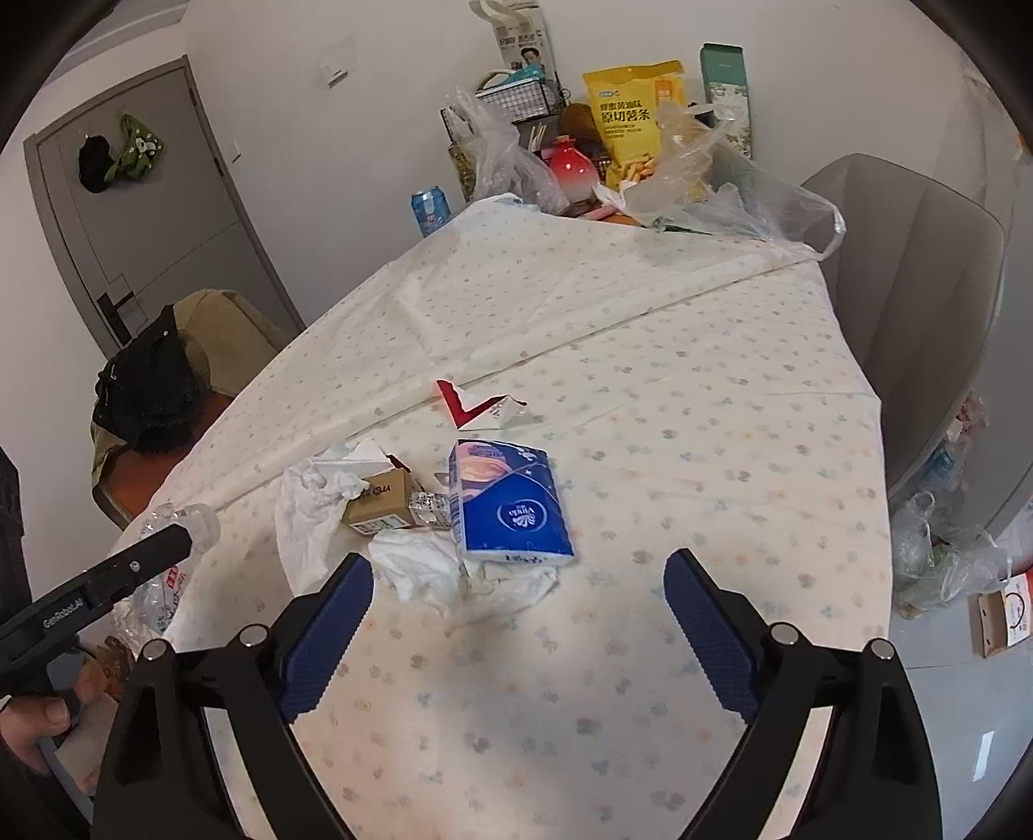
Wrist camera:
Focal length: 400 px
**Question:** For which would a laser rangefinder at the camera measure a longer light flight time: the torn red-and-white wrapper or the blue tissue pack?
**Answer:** The torn red-and-white wrapper.

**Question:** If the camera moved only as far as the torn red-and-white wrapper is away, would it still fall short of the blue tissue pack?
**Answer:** No.

